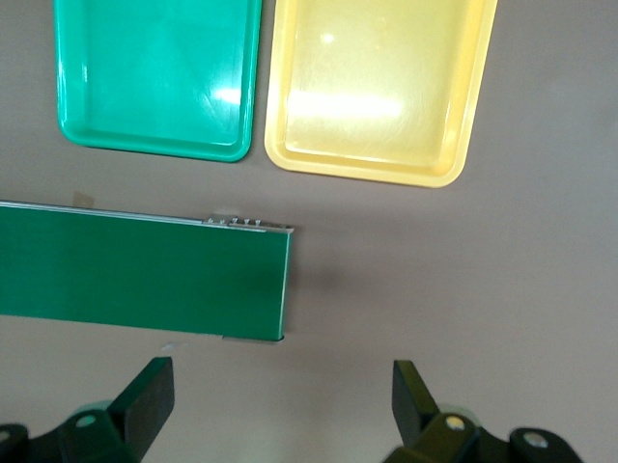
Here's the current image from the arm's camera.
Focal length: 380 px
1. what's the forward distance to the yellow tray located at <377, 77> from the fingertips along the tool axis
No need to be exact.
Still 0.36m.
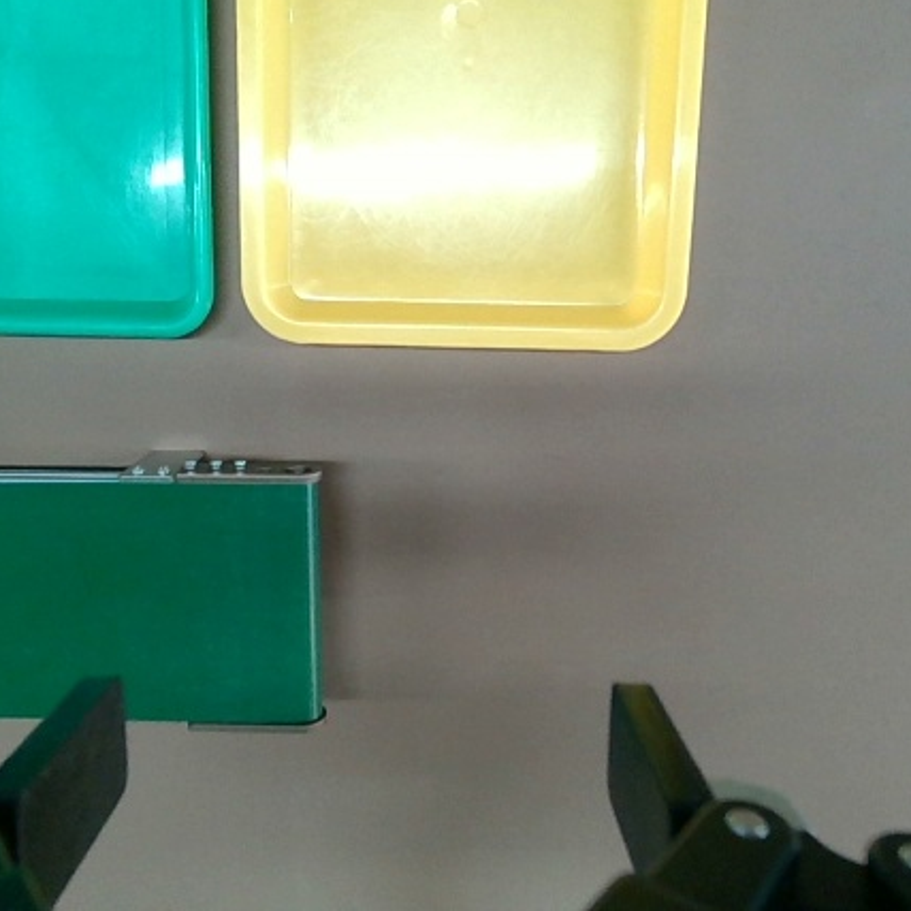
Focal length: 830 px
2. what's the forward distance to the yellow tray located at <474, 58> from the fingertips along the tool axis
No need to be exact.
Still 0.36m.
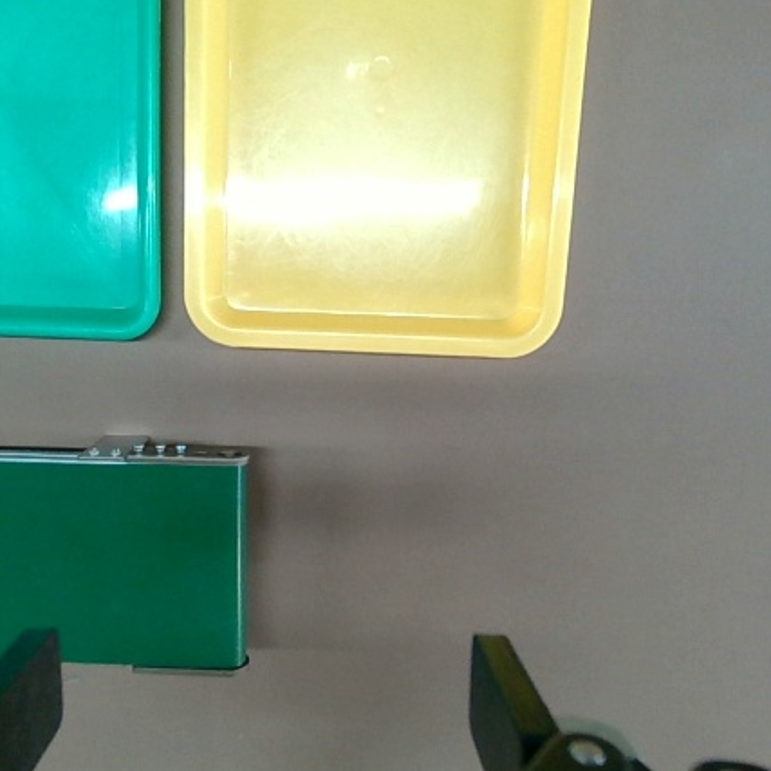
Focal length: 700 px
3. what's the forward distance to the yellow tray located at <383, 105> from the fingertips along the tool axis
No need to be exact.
Still 0.35m.
